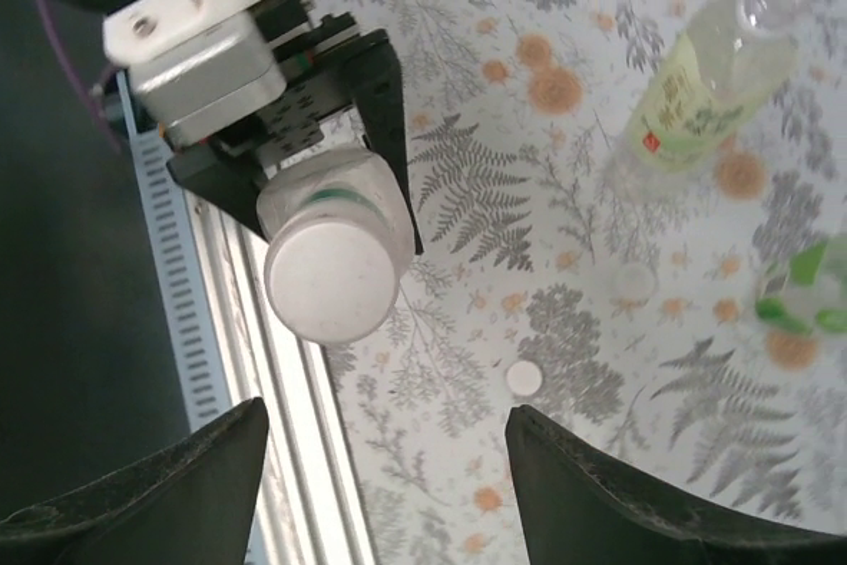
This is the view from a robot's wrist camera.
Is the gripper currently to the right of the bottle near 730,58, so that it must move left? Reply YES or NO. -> NO
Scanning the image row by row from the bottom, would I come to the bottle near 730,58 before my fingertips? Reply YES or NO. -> NO.
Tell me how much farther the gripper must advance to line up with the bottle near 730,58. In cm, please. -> About 23.4 centimetres.
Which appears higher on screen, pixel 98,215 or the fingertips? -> Pixel 98,215.
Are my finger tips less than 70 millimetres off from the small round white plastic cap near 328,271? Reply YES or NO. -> YES
